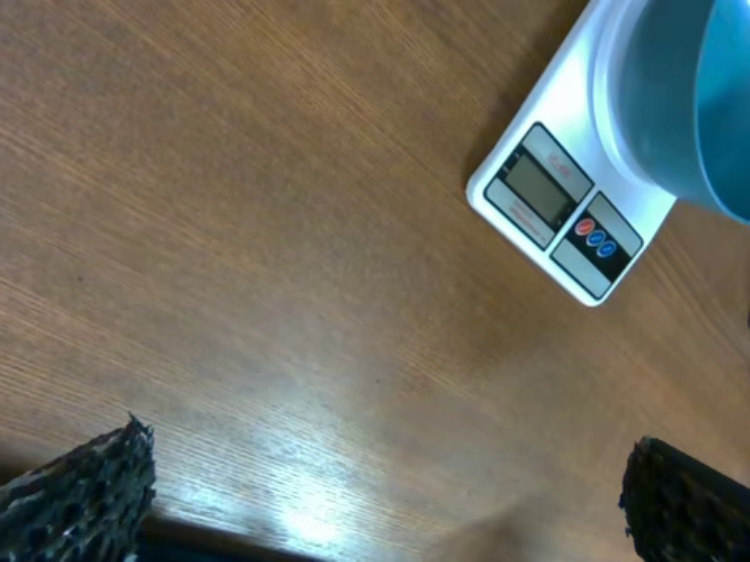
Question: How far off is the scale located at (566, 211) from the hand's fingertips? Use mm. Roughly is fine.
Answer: 277 mm

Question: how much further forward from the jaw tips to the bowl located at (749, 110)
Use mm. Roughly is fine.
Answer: 291 mm

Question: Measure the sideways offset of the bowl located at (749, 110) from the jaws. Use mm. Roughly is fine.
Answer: 241 mm right

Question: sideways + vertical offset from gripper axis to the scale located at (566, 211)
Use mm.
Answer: 111 mm right and 34 mm down

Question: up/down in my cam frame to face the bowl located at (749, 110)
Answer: up

